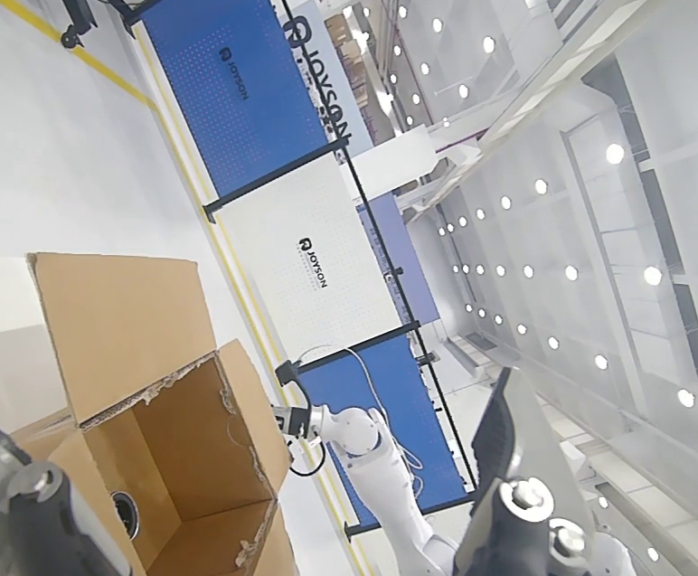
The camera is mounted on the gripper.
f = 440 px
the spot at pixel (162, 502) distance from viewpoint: 54.1 cm
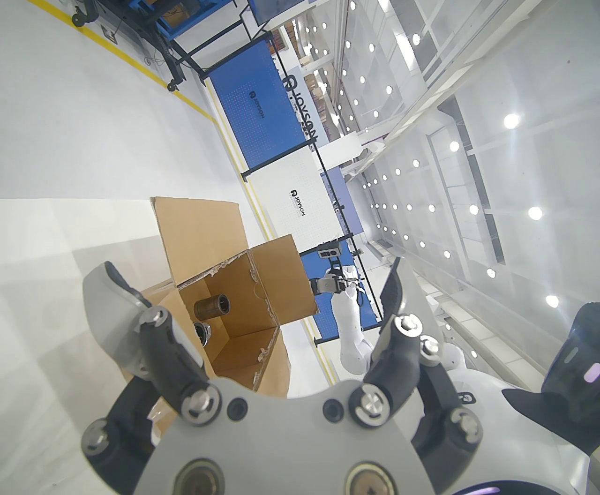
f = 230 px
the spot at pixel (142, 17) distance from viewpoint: 174.6 cm
